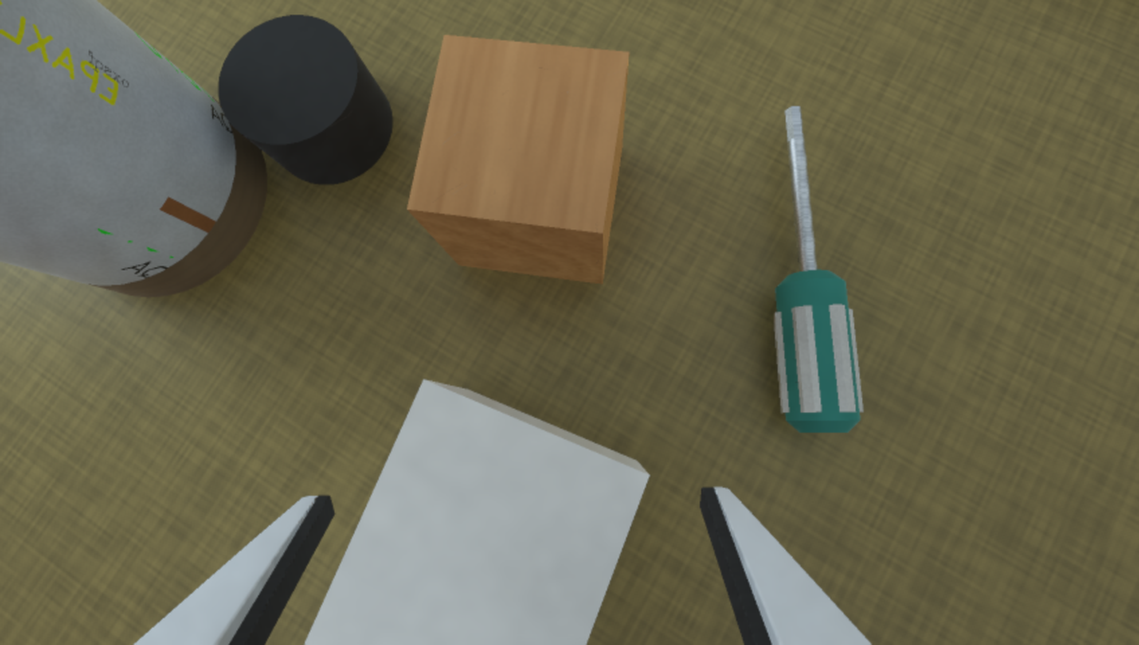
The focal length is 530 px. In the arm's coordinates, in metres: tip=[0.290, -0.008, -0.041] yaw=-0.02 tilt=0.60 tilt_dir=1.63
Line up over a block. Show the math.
Block: at (482, 532)
Spot straight below the gripper: (527, 489)
Gap right in the image: about -0.009 m
Gap up in the image: about -0.008 m
Image right, in the arm's axes = (cos(yaw), sin(yaw)) = (cos(-0.02), sin(-0.02)) = (1.000, -0.020)
Image up, in the arm's axes = (-sin(yaw), cos(yaw)) = (0.020, 1.000)
Move = gap right * image right + gap up * image up = -0.009 * (1.000, -0.020) + (-0.008) * (0.020, 1.000) = (-0.009, -0.008) m
New position = tip + move = (0.290, -0.008) + (-0.009, -0.008) = (0.281, -0.016) m
Distance to move = sqrt((-0.009)^2 + (-0.008)^2) = 0.012 m
Lined up before moving (within 0.02 m)? 0.012 < 0.02, so yes
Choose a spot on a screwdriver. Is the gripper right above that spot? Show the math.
Screwdriver: at (814, 321)
Spot straight below the gripper: (527, 489)
Gap right in the image: about 0.070 m
Gap up in the image: about 0.036 m
Image right, in the arm's axes = (cos(yaw), sin(yaw)) = (cos(-0.02), sin(-0.02)) = (1.000, -0.020)
Image up, in the arm's axes = (-sin(yaw), cos(yaw)) = (0.020, 1.000)
Move = gap right * image right + gap up * image up = 0.070 * (1.000, -0.020) + 0.036 * (0.020, 1.000) = (0.071, 0.035) m
New position = tip + move = (0.290, -0.008) + (0.071, 0.035) = (0.361, 0.027) m
Distance to move = sqrt(0.071^2 + 0.035^2) = 0.079 m
Lined up (within 0.02 m)? 0.079 >= 0.02, so no
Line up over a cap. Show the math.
Cap: at (305, 100)
Spot straight below the gripper: (527, 489)
Gap right in the image: about -0.061 m
Gap up in the image: about 0.101 m
Image right, in the arm's axes = (cos(yaw), sin(yaw)) = (cos(-0.02), sin(-0.02)) = (1.000, -0.020)
Image up, in the arm's axes = (-sin(yaw), cos(yaw)) = (0.020, 1.000)
Move = gap right * image right + gap up * image up = -0.061 * (1.000, -0.020) + 0.101 * (0.020, 1.000) = (-0.059, 0.102) m
New position = tip + move = (0.290, -0.008) + (-0.059, 0.102) = (0.231, 0.094) m
Distance to move = sqrt((-0.059)^2 + 0.102^2) = 0.118 m
Lined up before moving (within 0.02 m)? 0.118 >= 0.02, so no
